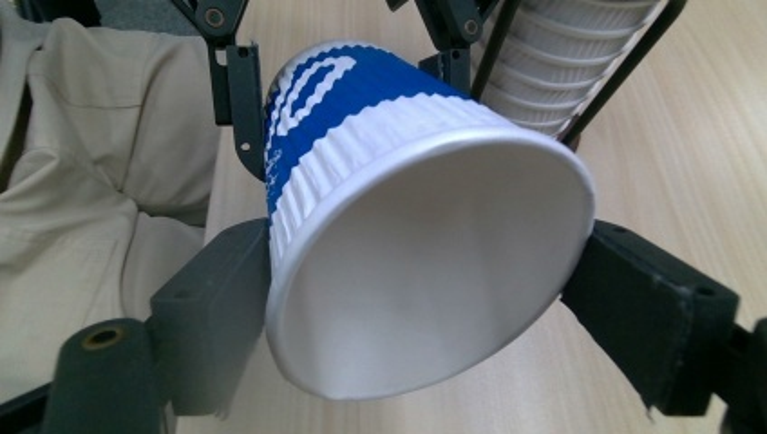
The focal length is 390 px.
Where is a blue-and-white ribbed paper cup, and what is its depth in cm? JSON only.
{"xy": [406, 149], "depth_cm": 6.0}
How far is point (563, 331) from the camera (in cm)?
21.3
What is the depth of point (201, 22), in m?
0.113
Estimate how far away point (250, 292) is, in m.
0.077
